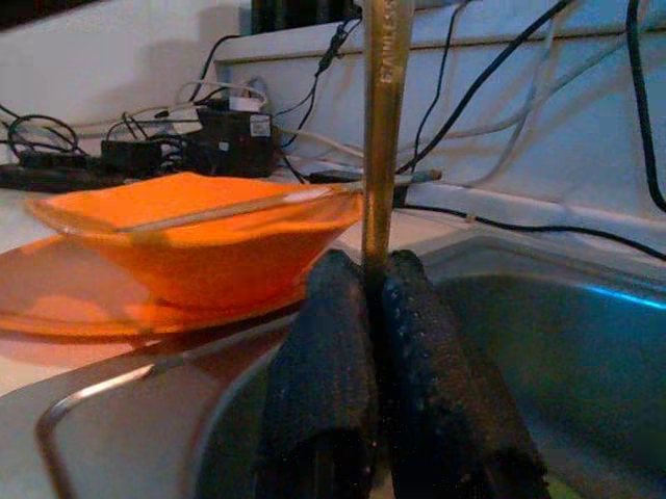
The camera's distance to the thin brass-coloured utensil handle at (381, 125) comes out to 78 mm.
By my estimate, point (4, 358) is 205 mm from the camera.
The image puts point (48, 341) at a depth of 218 mm.
The actual distance between the thin brass-coloured utensil handle at (381, 125) and point (220, 350) is close to 174 mm.
As the crow flies, point (393, 142) to point (195, 113) is 679 mm.
Between point (393, 142) and point (195, 113), the object deeper in the scene is point (195, 113).
